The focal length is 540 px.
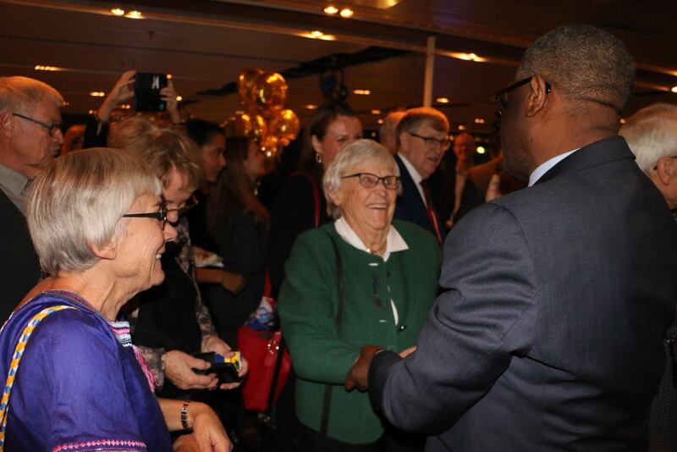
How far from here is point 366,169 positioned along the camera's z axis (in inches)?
89.4

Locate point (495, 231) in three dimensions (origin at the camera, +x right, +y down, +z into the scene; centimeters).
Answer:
(35, 1, 119)

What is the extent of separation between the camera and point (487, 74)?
8805mm

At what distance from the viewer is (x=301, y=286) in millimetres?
2061

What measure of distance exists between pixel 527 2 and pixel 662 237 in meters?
4.35

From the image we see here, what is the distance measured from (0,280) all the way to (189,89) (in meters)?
9.12

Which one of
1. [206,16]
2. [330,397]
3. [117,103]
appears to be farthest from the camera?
[206,16]

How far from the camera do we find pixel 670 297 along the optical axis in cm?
131

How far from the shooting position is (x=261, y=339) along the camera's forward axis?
2.59 meters

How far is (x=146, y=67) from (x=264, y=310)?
6622mm

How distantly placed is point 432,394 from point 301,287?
879 millimetres

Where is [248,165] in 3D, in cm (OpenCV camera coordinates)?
(-74, -50, 444)

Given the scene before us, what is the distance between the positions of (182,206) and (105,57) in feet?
21.1

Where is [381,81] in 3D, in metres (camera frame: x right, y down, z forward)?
(0.78, -2.64, 9.84)

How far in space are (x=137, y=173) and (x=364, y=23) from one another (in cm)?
495

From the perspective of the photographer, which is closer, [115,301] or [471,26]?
[115,301]

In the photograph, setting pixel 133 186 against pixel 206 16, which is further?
pixel 206 16

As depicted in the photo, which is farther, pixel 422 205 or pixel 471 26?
pixel 471 26

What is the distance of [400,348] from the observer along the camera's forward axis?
6.84 ft

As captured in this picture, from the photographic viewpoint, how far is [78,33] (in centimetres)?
641

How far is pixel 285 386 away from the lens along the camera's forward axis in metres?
2.45

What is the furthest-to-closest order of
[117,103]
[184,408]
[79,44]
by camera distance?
1. [79,44]
2. [117,103]
3. [184,408]

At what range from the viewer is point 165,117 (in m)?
4.41
